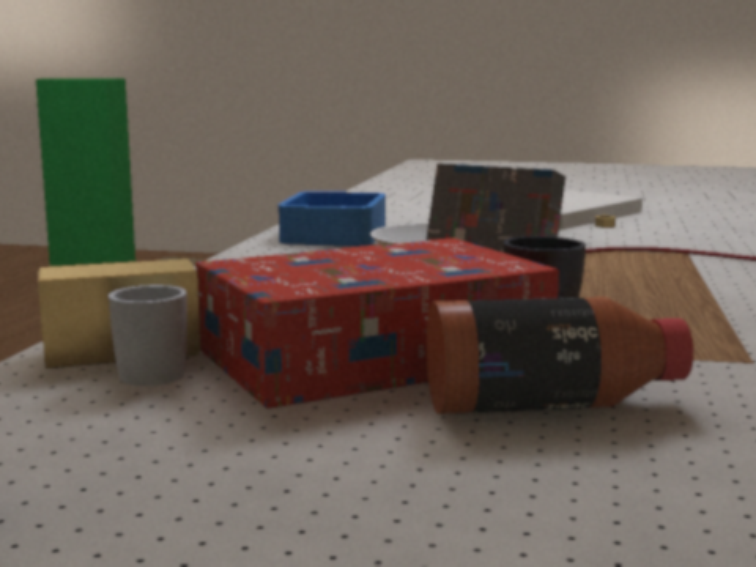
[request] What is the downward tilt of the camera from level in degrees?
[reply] 13 degrees
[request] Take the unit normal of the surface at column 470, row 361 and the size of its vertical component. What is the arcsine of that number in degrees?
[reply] 13 degrees
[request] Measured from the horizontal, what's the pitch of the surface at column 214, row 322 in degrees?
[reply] 90 degrees
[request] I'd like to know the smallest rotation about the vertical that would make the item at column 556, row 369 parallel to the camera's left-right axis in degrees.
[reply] 7 degrees
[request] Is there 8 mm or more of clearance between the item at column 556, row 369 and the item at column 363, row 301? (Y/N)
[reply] Y
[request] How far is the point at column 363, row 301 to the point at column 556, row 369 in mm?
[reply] 100 mm
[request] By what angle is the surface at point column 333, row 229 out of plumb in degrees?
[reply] 0 degrees
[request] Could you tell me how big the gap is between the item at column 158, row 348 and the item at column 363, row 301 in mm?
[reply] 16 mm
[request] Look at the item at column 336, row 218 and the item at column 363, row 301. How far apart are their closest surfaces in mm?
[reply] 260 mm
